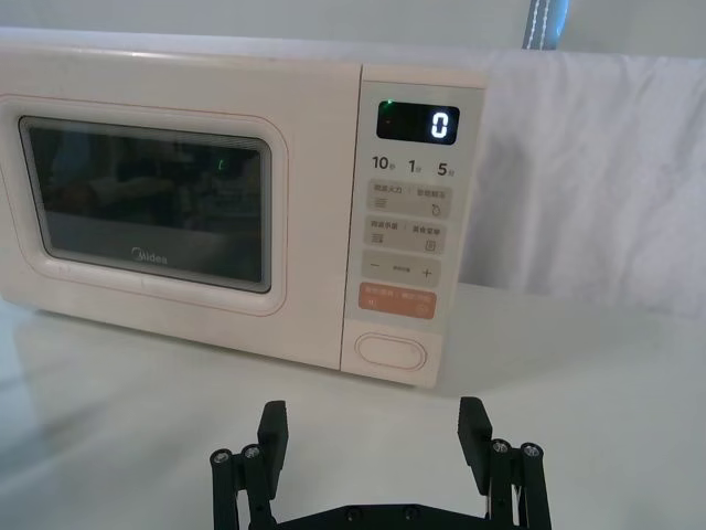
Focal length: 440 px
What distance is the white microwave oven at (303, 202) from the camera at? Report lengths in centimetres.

Around 32.8 cm.

